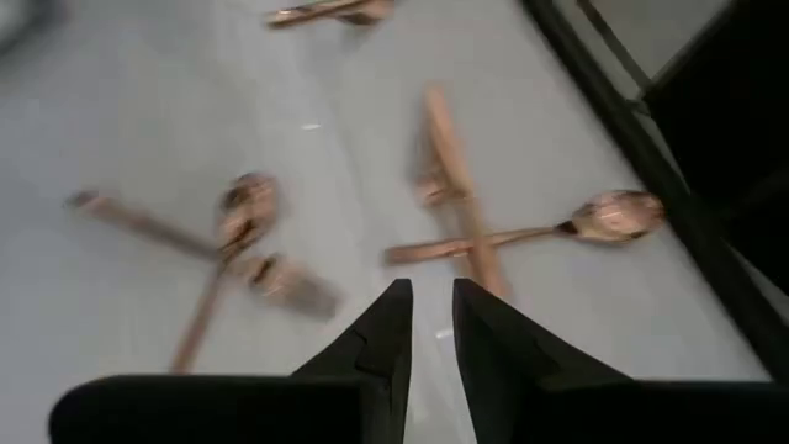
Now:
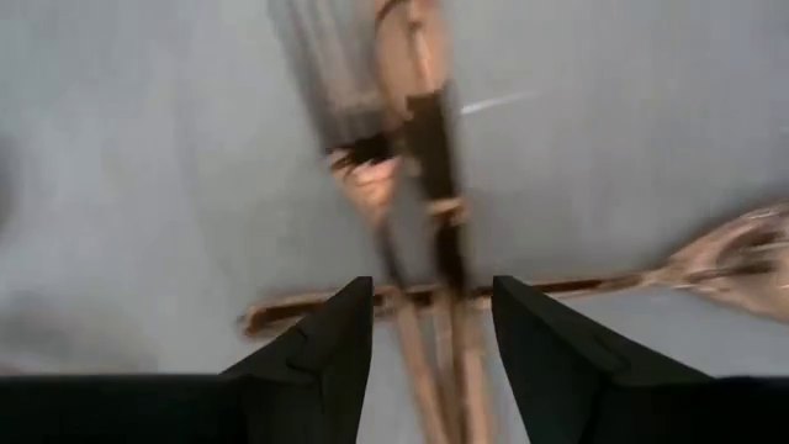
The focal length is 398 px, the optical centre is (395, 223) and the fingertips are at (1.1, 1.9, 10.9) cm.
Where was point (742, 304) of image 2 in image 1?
[601, 234]
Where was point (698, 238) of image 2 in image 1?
[574, 209]
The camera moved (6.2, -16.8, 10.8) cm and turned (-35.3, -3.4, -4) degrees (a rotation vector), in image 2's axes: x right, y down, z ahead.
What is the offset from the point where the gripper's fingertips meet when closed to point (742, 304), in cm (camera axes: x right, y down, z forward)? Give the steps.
Same point in image 1: (601, 234)
Lens distortion: small
Without the rotation = (601, 234) rotated by (35.3, 3.4, 4) degrees = (684, -27)
Shift in y = -27 − 304 = -331 px
Pixels from centre = -27 − 223 = -250 px
Depth = (focal length × move down − pixels from centre × move ahead) / shift = (398 × (-16.8) − (-250) × 10.8) / (-331) = (-6686.4 − (-2700)) / (-331) = -3986.4 / (-331) = 12.0 cm
Right of the camera ≈ 10.6 cm
Down from the camera ≈ 2.5 cm
Offset = (right, down, depth) − fingertips = (10.6, 2.5, 12.0) − (1.1, 1.9, 10.9) = (9.5, 0.6, 1.1) cm
Between the fingers? no
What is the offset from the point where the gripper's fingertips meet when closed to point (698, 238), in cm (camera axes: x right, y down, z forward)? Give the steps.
Same point in image 1: (574, 209)
Lens distortion: small
Without the rotation = (574, 209) rotated by (35.3, 3.4, 4) degrees = (664, -66)
Shift in y = -66 − 238 = -304 px
Pixels from centre = -66 − 223 = -289 px
Depth = (focal length × move down − pixels from centre × move ahead) / shift = (398 × (-16.8) − (-289) × 10.8) / (-304) = (-6686.4 − (-3121.2)) / (-304) = -3565.2 / (-304) = 11.7 cm
Right of the camera = (x − centre x) × depth / focal length = (698 − 395) × 11.7 / 398 = 8.9 cm
Down from the camera = (y − centre y) × depth / focal length = (238 − 223) × 11.7 / 398 = 0.4 cm
Offset = (right, down, depth) − fingertips = (8.9, 0.4, 11.7) − (1.1, 1.9, 10.9) = (7.8, -1.5, 0.8) cm
Between the fingers? no
